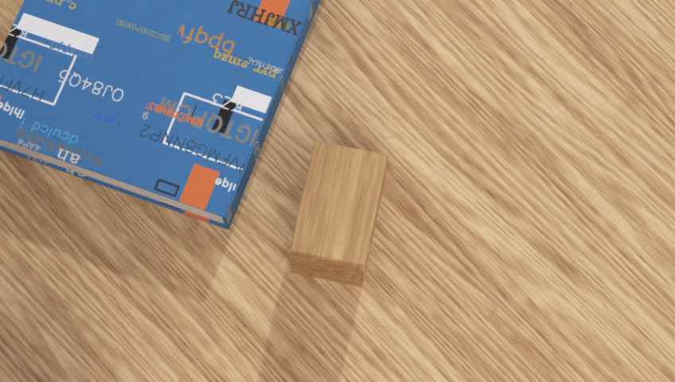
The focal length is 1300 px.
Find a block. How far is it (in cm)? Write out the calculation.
Position in the image: (337, 213)
Edges: (323, 278), (351, 148)
Apparent size = √((351 − 323)² + (278 − 148)²) = 133 px
Physical size ≈ 7.1 cm
Depth = focal length × physical size / apparent size = 1300 × 7.1 / 133 = 69.4 cm
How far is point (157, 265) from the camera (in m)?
0.694
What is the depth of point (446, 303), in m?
0.689
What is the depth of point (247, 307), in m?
0.688
